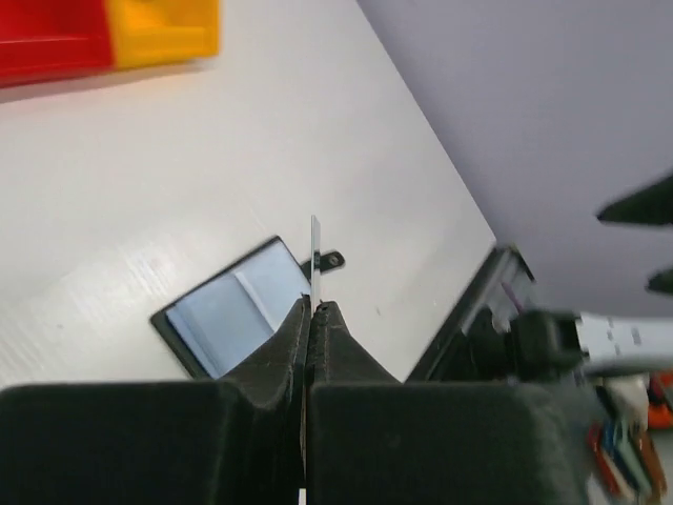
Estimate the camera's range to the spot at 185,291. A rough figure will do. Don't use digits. thirty-six centimetres
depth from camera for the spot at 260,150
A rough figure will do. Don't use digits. forty-seven centimetres
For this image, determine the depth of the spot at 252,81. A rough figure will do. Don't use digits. fifty centimetres
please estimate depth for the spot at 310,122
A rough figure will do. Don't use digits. fifty-four centimetres
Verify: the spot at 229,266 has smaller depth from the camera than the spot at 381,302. yes
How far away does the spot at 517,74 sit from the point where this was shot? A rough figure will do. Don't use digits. sixty-eight centimetres
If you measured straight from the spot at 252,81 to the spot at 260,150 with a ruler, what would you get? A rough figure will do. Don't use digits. ten centimetres
